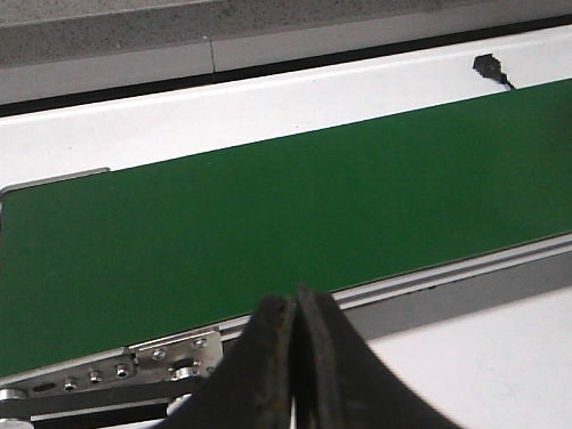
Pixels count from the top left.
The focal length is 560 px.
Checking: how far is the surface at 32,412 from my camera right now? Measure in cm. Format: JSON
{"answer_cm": 30.5}
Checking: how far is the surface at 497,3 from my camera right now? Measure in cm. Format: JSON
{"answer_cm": 63.1}
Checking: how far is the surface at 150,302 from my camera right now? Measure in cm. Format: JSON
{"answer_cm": 34.7}
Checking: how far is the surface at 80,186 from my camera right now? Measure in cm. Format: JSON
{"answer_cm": 41.3}
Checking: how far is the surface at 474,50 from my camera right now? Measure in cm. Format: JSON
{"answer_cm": 64.7}
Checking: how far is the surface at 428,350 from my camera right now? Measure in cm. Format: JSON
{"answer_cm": 40.2}
